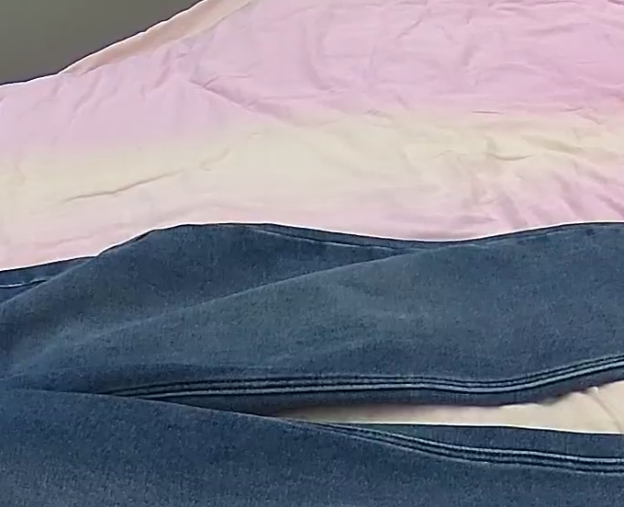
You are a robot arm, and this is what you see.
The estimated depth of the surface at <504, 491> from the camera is 15.3 inches.
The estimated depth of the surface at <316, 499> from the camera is 15.3 inches.
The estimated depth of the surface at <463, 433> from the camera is 16.8 inches.
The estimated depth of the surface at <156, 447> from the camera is 16.1 inches.
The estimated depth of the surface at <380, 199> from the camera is 27.2 inches.
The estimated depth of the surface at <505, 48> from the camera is 37.6 inches.
